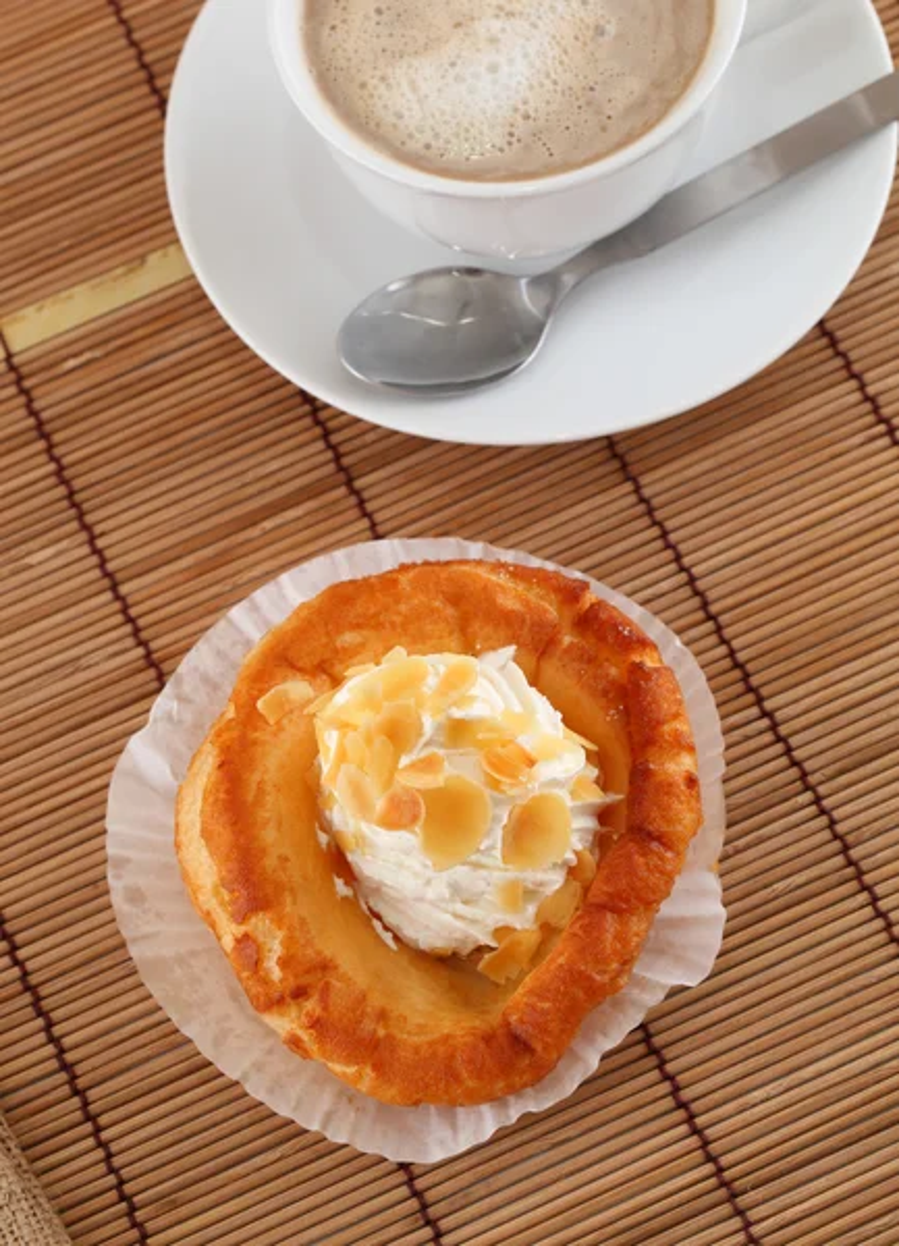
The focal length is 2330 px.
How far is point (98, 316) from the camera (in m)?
0.508
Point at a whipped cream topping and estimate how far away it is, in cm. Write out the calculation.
Location: (484, 871)
Opposite edges: (407, 943), (513, 648)
Apparent size = √((513 − 407)² + (943 − 648)²) = 313 px
Real size ≈ 5.7 cm
Distance from the camera = focal length × real size / apparent size = 2330 × 5.7 / 313 = 42.4 cm
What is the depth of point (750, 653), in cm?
48.2
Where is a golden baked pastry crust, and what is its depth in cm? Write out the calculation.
Location: (331, 933)
Opposite edges: (306, 1053), (576, 580)
Apparent size = √((576 − 306)² + (1053 − 580)²) = 545 px
Real size ≈ 9.9 cm
Distance from the camera = focal length × real size / apparent size = 2330 × 9.9 / 545 = 42.3 cm
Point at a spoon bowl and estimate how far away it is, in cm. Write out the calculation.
Location: (447, 331)
Opposite edges: (339, 349), (553, 308)
Apparent size = √((553 − 339)² + (349 − 308)²) = 218 px
Real size ≈ 4.4 cm
Distance from the camera = focal length × real size / apparent size = 2330 × 4.4 / 218 = 47.0 cm
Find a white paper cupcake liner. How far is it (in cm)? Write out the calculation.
Location: (206, 968)
Opposite edges: (106, 825), (711, 956)
Apparent size = √((711 − 106)² + (956 − 825)²) = 619 px
Real size ≈ 11.9 cm
Distance from the camera = focal length × real size / apparent size = 2330 × 11.9 / 619 = 44.8 cm
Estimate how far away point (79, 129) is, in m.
0.519
